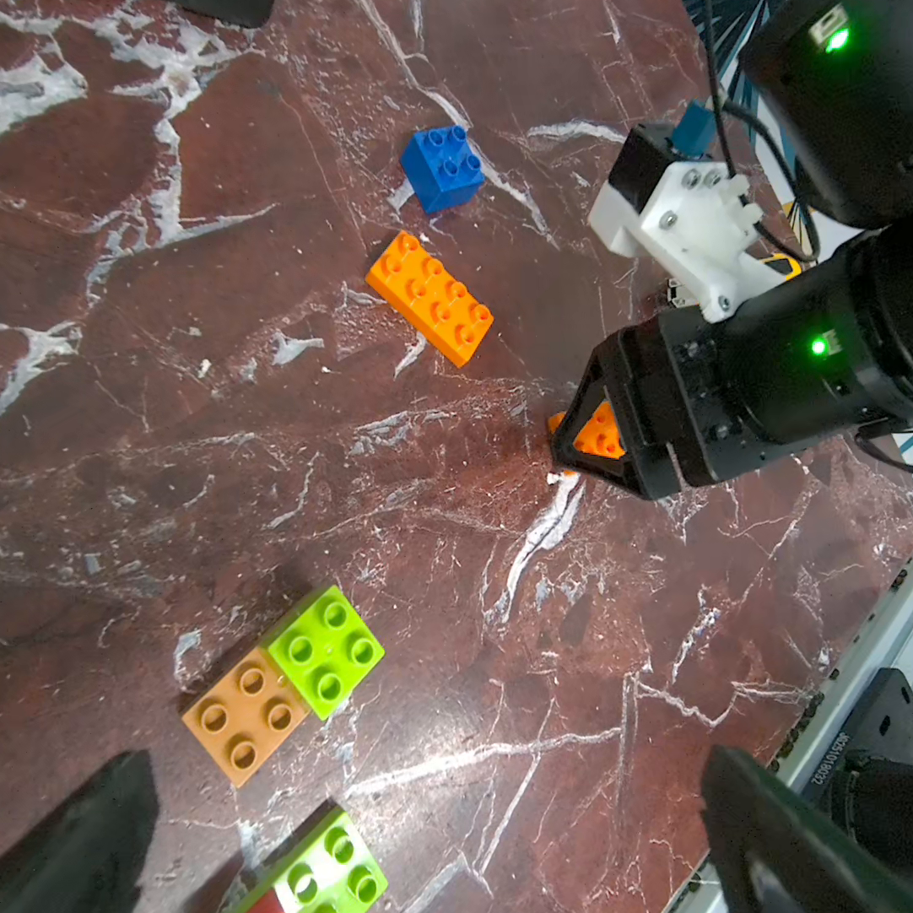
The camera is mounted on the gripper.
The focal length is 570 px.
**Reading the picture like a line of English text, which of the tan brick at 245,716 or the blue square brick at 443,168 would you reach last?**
the blue square brick

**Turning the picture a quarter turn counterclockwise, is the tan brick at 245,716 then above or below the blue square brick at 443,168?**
below

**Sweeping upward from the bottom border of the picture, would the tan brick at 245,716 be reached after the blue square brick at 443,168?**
no

